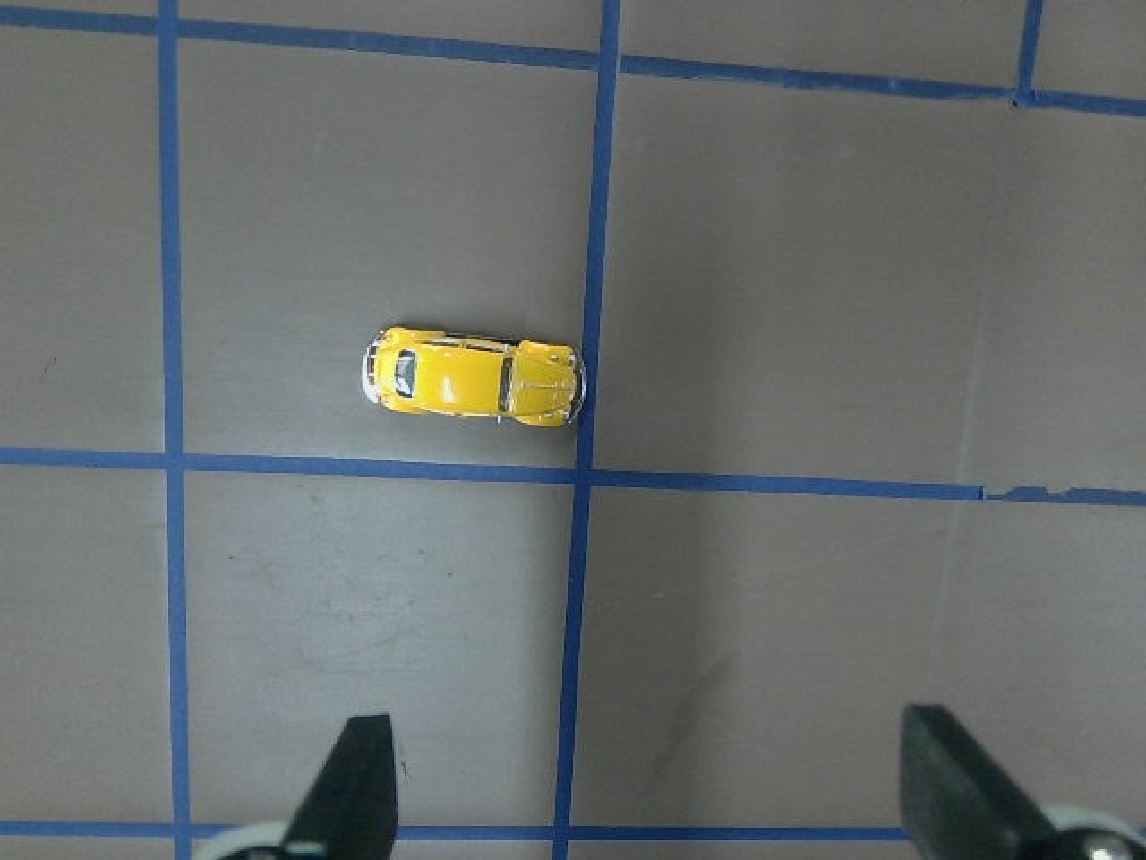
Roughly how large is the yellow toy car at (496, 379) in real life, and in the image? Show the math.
Actual span ≈ 12.9 cm
Edge pixels: (362, 365), (584, 389)
Span in pixels = √((584 − 362)² + (389 − 365)²) = 223 px
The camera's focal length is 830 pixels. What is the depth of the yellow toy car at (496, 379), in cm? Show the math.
Distance from the camera = focal length × actual span / span in pixels = 830 × 12.9 / 223 = 48.0 cm
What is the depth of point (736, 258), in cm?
49.3
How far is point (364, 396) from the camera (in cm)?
49.2
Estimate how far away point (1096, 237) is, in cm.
50.6
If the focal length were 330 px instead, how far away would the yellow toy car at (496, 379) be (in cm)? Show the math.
Distance from the camera = focal length × actual span / span in pixels = 330 × 12.9 / 223 = 19.1 cm
